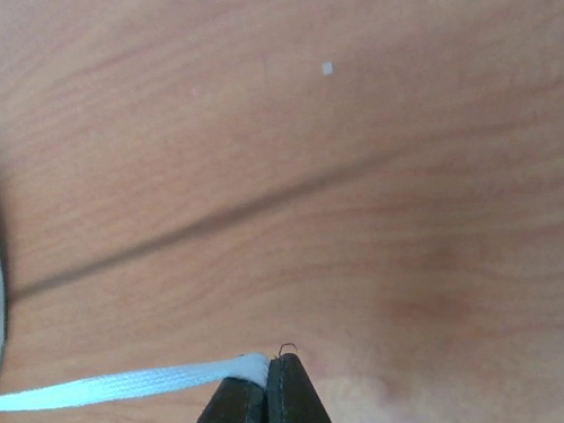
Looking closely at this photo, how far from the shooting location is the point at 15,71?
23.5 cm

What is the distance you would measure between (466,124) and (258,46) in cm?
8.4

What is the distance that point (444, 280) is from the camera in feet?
0.459

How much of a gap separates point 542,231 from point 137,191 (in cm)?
15.3

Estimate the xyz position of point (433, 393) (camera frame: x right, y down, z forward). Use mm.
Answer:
(47, 57, 138)

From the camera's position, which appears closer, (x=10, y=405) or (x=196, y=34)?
(x=196, y=34)

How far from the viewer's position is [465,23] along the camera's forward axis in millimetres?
145

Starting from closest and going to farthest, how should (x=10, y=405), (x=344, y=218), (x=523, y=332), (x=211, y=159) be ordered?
(x=523, y=332), (x=344, y=218), (x=211, y=159), (x=10, y=405)

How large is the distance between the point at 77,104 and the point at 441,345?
0.631 ft

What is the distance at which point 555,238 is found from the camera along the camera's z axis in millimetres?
129

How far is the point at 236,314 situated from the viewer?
0.549 ft

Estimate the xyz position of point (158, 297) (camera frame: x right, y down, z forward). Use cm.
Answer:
(-5.2, 3.6, 18.3)

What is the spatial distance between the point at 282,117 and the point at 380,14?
49 millimetres

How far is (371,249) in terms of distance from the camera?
15.0cm

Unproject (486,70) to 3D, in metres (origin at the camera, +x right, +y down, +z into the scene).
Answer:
(0.064, -0.044, 0.141)

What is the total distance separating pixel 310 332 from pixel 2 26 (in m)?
0.239

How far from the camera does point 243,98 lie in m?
0.176

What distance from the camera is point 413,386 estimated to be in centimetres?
14.0

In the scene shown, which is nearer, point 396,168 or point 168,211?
point 396,168

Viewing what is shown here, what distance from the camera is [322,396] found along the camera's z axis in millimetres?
151

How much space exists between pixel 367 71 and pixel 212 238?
85 millimetres

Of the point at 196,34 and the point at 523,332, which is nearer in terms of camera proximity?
the point at 523,332

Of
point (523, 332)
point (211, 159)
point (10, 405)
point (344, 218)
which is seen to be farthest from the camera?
point (10, 405)
